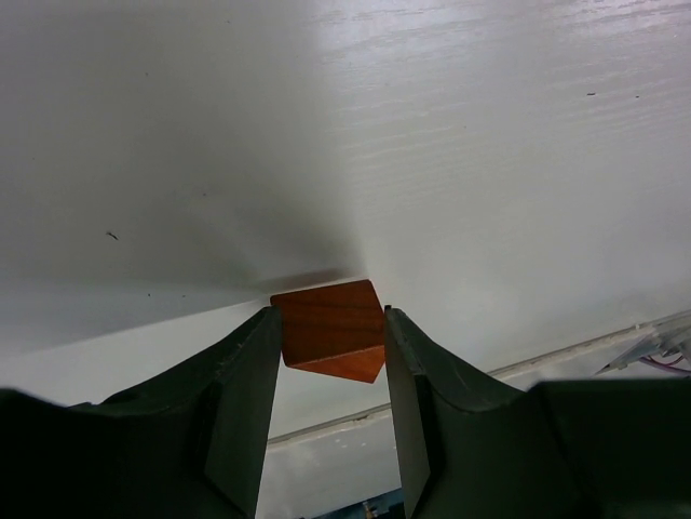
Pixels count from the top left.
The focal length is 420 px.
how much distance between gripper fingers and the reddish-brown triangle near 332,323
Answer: 7 mm
